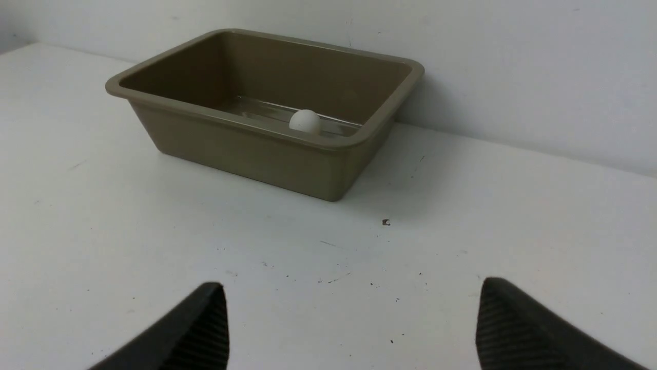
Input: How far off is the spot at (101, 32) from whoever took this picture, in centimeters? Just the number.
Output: 78.6
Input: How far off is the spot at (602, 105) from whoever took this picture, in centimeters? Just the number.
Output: 53.9
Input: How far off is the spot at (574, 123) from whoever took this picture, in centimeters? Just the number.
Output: 56.3
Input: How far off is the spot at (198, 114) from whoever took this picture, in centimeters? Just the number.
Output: 45.9
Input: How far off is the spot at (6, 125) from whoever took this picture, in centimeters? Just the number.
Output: 61.5
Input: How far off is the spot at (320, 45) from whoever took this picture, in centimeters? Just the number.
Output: 60.6
